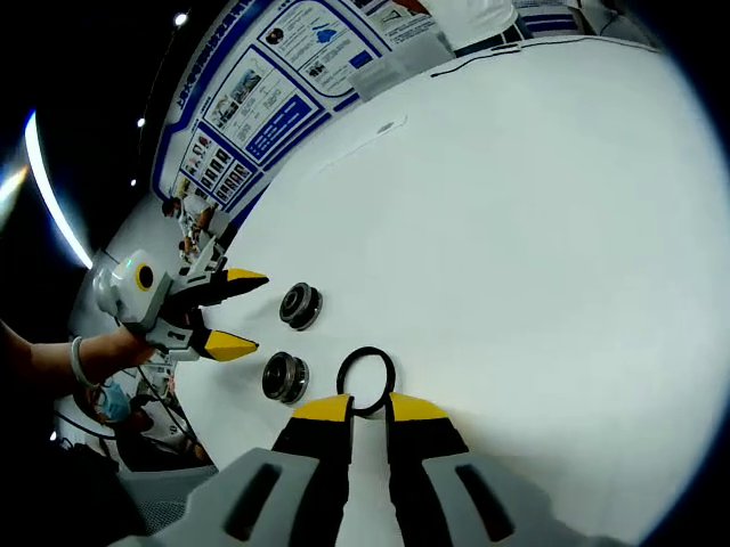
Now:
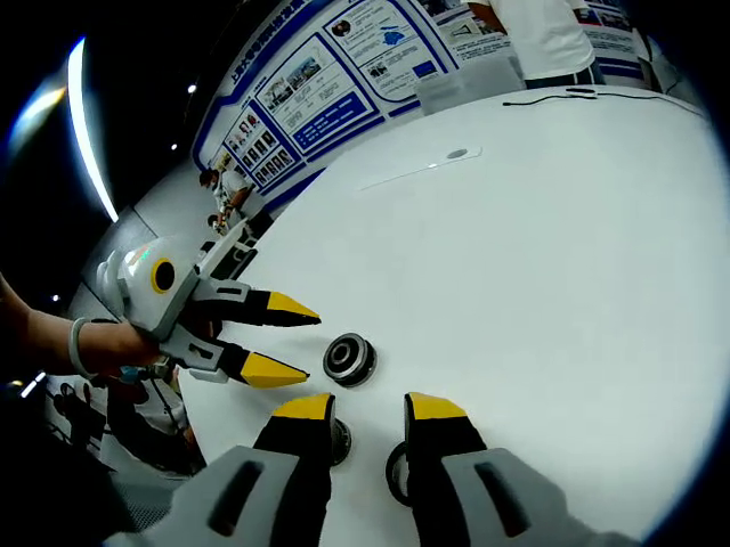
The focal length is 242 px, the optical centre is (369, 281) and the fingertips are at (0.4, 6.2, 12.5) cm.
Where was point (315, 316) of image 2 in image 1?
[264, 276]
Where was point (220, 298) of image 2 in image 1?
[190, 286]
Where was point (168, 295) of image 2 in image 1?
[150, 292]
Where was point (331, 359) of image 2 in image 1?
[284, 307]
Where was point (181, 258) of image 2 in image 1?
[157, 263]
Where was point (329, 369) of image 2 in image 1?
[283, 316]
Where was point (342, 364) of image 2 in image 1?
[292, 307]
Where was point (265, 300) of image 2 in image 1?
[224, 275]
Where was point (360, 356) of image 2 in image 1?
[305, 298]
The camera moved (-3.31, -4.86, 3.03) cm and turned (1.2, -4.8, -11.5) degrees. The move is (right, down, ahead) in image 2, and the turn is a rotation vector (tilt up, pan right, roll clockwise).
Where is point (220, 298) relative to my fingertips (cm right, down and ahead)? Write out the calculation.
Same point in image 1: (190, 286)
Lens distortion: too large to triangulate
Depth ≈ 18.1 cm
Right of the camera ≈ -12.9 cm
Down from the camera ≈ 1.4 cm
From the fingertips = (right, down, depth) - fingertips = (-12.9, 1.4, 18.1) - (0.4, 6.2, 12.5) = (-13.3, -4.8, 5.6) cm
Between the fingers? no
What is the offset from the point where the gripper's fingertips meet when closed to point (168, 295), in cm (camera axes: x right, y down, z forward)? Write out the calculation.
Same point in image 1: (150, 292)
Lens distortion: too large to triangulate
Depth ≈ 14.1 cm
Right of the camera ≈ -15.8 cm
Down from the camera ≈ 1.1 cm
From the fingertips = (right, down, depth) - fingertips = (-15.8, 1.1, 14.1) - (0.4, 6.2, 12.5) = (-16.2, -5.1, 1.6) cm
Between the fingers? no
